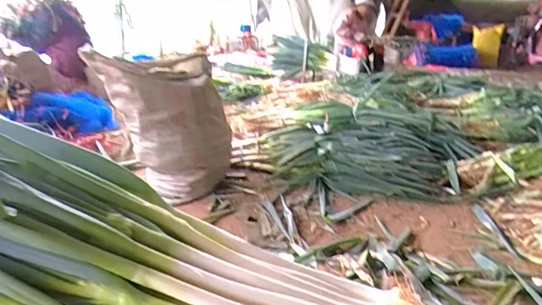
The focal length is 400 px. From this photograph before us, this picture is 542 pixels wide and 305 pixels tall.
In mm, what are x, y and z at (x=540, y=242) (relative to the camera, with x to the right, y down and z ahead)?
(910, 304, 1357)

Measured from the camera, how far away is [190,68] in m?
1.505

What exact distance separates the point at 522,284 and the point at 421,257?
284mm

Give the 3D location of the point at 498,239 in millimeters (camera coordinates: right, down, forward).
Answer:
(801, 307, 1411)

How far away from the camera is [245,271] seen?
0.612 meters

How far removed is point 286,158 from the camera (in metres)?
1.801

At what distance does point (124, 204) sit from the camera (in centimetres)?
62.0

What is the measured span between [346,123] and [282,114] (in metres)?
0.354

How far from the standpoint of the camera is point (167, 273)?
54.9 centimetres

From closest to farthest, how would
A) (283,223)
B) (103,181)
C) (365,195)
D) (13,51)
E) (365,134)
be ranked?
(103,181), (283,223), (365,195), (365,134), (13,51)

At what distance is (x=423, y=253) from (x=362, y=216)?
30.4 centimetres

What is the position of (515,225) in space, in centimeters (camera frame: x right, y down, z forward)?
(89.0, 26.7, 146.3)

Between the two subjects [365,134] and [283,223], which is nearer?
[283,223]

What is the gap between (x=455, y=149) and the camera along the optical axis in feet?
6.742

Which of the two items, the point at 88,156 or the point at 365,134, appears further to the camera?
the point at 365,134

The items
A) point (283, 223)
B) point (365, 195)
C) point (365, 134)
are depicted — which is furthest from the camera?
point (365, 134)

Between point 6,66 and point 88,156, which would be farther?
point 6,66

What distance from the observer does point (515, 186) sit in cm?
171.2

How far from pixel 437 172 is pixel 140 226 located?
1.497 meters

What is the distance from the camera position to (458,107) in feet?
8.855

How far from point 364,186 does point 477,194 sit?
479 mm

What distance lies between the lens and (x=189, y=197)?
1.591m

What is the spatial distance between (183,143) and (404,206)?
902mm
